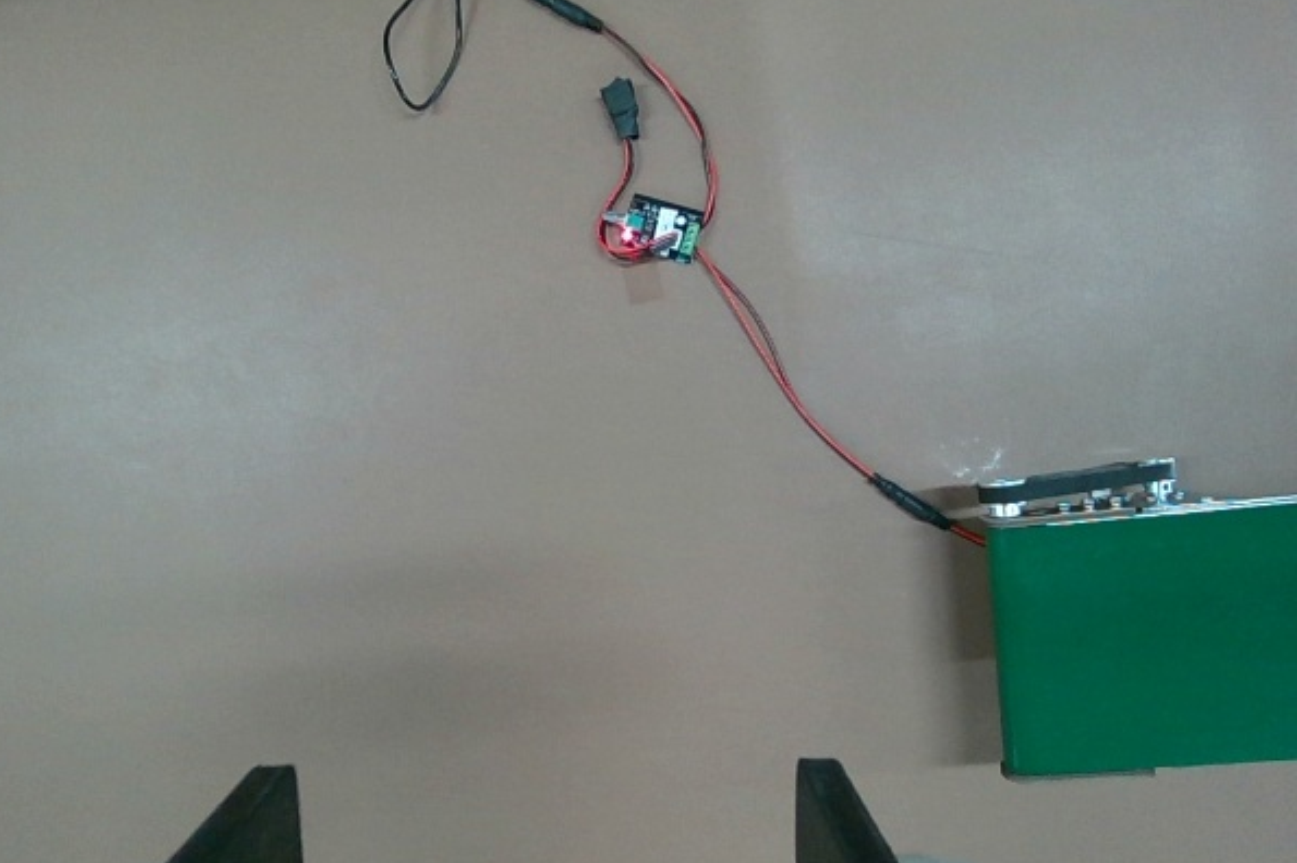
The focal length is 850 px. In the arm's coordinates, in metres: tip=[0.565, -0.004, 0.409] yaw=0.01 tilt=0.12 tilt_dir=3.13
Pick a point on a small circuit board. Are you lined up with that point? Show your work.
Small circuit board: at (655, 219)
Where the gripper would land: (668, 501)
Gap right in the picture ≈ -0.006 m
Gap up in the picture ≈ 0.188 m
Picture right, in the arm's axes = (cos(yaw), sin(yaw)) = (cos(0.01), sin(0.01)) = (1.000, 0.010)
Picture up, in the arm's axes = (-sin(yaw), cos(yaw)) = (-0.010, 1.000)
Move = gap right × picture right + gap up × picture up = -0.006 × (1.000, 0.010) + 0.188 × (-0.010, 1.000) = (-0.008, 0.188) m
Target = tip + move = (0.565, -0.004) + (-0.008, 0.188) = (0.557, 0.184) m
Distance to move = √((-0.008)² + 0.188²) = 0.188 m
Lined up (within 0.02 m)? 0.188 ≥ 0.02, so no
